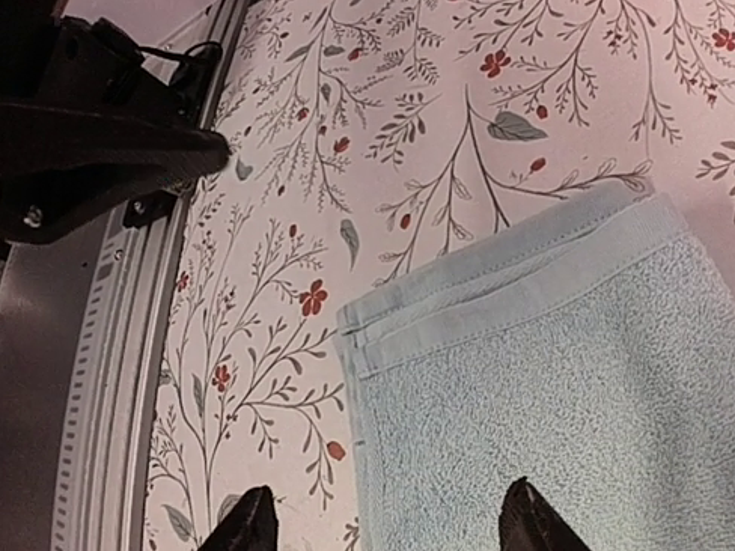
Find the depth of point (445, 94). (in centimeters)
Approximately 27.4 centimeters
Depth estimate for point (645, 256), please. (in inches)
Approximately 6.3 inches
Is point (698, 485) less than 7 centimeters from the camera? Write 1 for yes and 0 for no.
0
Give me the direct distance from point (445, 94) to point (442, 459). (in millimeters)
Approximately 194 millimeters
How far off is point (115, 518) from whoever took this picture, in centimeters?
Approximately 30.4 centimeters
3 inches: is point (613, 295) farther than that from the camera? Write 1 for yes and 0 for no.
1
